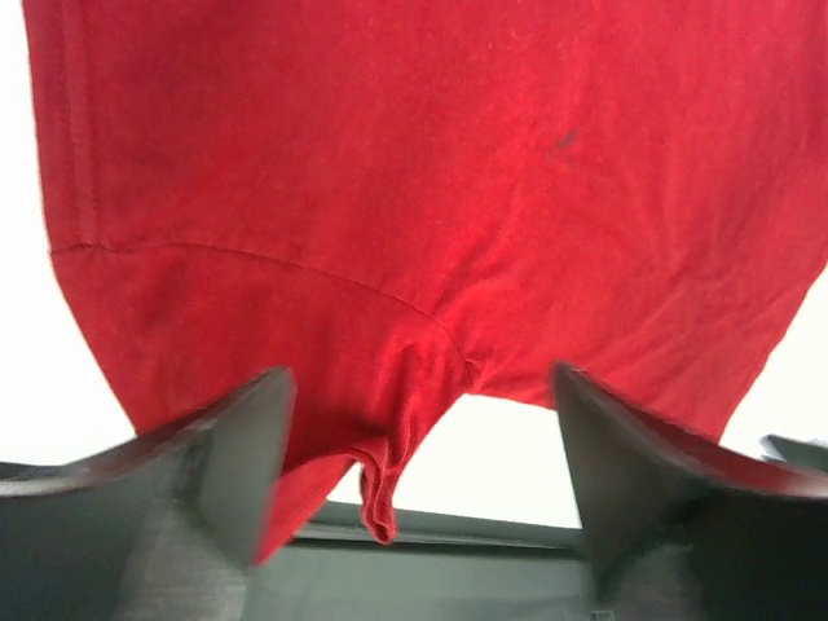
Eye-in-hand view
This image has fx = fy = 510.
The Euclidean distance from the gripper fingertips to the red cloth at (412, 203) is 0.117 metres.
